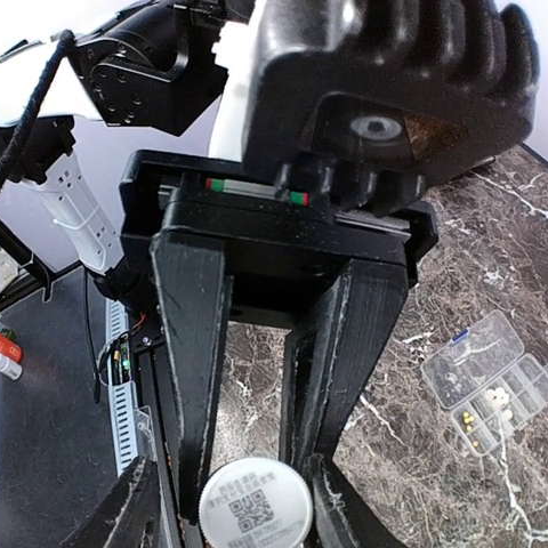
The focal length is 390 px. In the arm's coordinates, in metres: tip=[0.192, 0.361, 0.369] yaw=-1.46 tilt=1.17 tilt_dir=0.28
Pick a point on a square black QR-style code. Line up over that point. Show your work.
Square black QR-style code: pixel (251, 508)
Spot straight below the gripper: (230, 473)
Gap right in the picture ~ 0.010 m
Gap up in the picture ~ -0.010 m
Picture right, in the arm's axes = (cos(yaw), sin(yaw)) = (cos(-1.46), sin(-1.46)) = (0.111, -0.994)
Picture up, in the arm's axes = (-sin(yaw), cos(yaw)) = (0.994, 0.111)
Move = gap right * picture right + gap up * picture up = 0.010 * (0.111, -0.994) + (-0.010) * (0.994, 0.111) = (-0.009, -0.011) m
New position = tip + move = (0.192, 0.361) + (-0.009, -0.011) = (0.183, 0.350) m
Length of the move = sqrt((-0.009)**2 + (-0.011)**2) = 0.014 m
Already lined up (within 0.02 m)? 0.014 < 0.02, so yes
